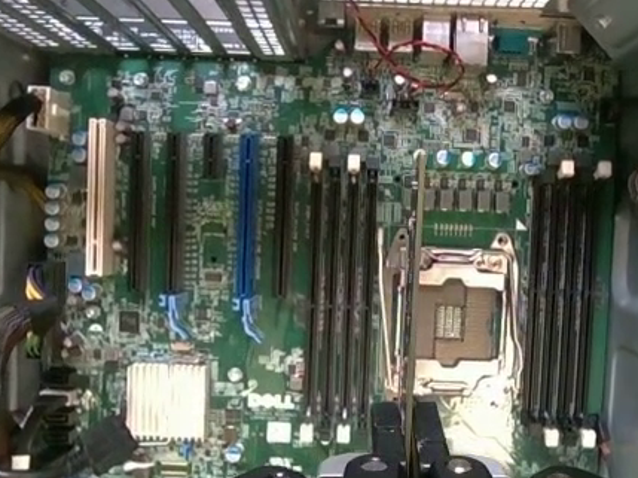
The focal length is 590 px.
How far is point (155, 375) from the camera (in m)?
0.327
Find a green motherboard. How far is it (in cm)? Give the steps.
Position in the image: (234, 314)
Edge pixels: (66, 301), (608, 268)
Size in the image = sqrt((608 - 66)^2 + (301 - 268)^2) = 543 px
Real size: about 30.3 cm
Depth = focal length * real size / size in the image = 590 * 30.3 / 543 = 32.9 cm
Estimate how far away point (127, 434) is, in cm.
29.5
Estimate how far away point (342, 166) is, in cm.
32.3
